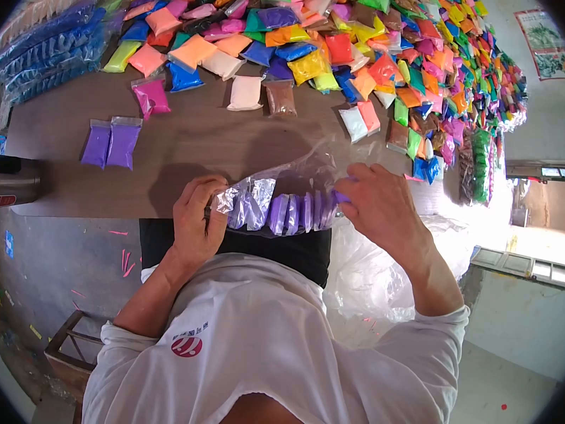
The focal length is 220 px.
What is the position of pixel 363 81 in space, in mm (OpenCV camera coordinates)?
(154, -247, 336)

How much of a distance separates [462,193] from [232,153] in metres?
0.743

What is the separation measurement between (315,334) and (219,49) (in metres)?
0.451

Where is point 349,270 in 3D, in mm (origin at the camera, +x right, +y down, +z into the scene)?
(162, 142, 494)

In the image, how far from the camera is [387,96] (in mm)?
390

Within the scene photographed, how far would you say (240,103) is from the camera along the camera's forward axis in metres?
0.293

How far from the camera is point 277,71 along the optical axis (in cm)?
30.9

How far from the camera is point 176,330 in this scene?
255mm

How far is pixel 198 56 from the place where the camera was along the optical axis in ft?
0.802

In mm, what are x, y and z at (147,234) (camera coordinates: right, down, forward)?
(-262, 45, 360)

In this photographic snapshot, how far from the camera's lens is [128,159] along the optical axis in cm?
24.6

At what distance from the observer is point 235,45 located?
0.274 m

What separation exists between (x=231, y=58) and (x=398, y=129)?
36.8 cm

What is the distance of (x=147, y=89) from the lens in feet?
0.778

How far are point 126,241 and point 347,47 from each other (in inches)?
41.86

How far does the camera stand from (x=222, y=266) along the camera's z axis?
13.76 inches

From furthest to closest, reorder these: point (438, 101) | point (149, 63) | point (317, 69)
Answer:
point (438, 101), point (317, 69), point (149, 63)

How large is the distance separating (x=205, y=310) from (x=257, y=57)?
0.404 m

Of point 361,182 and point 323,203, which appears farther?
point 323,203

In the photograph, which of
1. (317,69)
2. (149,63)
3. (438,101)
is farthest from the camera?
(438,101)

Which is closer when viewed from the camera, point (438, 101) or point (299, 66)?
point (299, 66)

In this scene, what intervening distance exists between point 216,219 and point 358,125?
0.297m

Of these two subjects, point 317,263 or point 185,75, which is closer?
point 185,75
